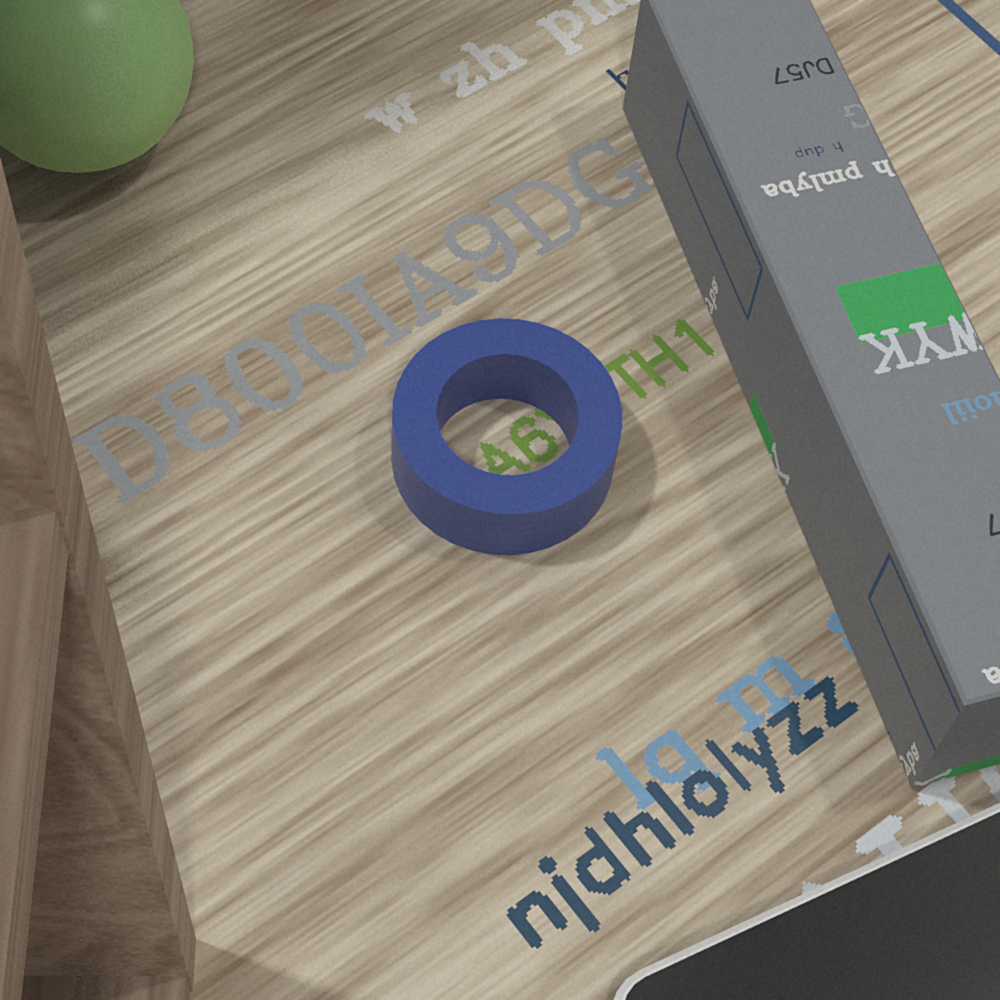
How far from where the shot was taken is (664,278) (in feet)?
1.60

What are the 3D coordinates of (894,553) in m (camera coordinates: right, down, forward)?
(0.080, 0.011, 0.403)

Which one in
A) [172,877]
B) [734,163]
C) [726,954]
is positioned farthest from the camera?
[734,163]

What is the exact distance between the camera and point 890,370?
0.42 meters

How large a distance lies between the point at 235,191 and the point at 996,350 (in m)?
0.19

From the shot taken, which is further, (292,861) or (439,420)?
(439,420)

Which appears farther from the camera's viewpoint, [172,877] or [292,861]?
[292,861]

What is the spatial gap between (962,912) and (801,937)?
3.4 centimetres

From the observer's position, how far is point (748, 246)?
0.45 meters

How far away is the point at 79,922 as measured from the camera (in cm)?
35.6

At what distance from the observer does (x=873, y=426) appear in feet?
1.37

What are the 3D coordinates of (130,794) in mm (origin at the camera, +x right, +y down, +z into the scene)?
(-56, 45, 302)

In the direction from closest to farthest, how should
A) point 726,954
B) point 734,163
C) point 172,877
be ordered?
point 172,877, point 726,954, point 734,163

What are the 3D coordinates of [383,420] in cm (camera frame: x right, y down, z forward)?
(-2.7, -1.9, 46.4)

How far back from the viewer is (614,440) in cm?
44.2

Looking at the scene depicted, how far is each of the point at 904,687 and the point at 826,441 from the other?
0.180ft

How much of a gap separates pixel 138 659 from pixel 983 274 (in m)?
0.23

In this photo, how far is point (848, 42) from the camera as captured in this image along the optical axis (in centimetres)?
53.1

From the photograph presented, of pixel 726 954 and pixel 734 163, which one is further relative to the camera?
pixel 734 163

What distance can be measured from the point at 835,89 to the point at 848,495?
0.340ft

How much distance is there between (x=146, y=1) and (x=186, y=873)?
0.20 m

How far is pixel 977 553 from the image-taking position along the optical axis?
403mm

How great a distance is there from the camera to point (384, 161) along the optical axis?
1.647 ft
